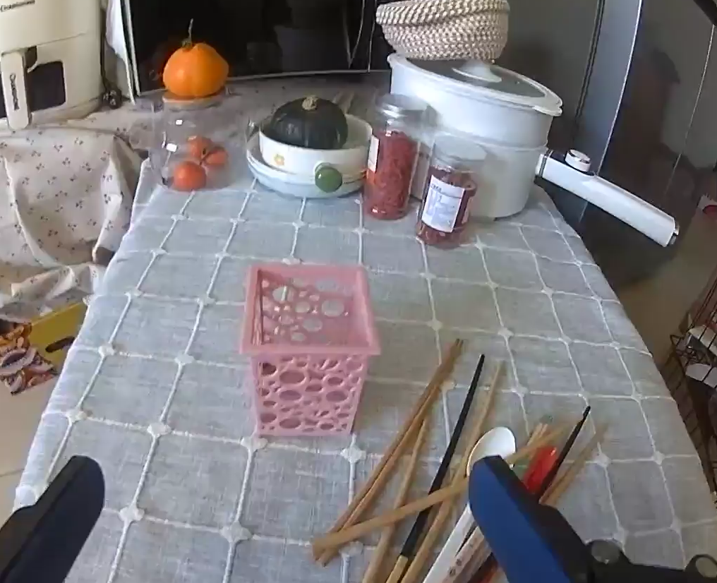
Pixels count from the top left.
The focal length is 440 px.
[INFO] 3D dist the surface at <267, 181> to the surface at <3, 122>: 41.9 centimetres
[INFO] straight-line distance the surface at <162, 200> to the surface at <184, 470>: 37.2 centimetres
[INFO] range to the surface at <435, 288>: 44.3 centimetres
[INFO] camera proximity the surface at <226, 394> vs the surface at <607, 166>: The surface at <226, 394>
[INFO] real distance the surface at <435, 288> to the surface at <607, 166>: 43.0 centimetres
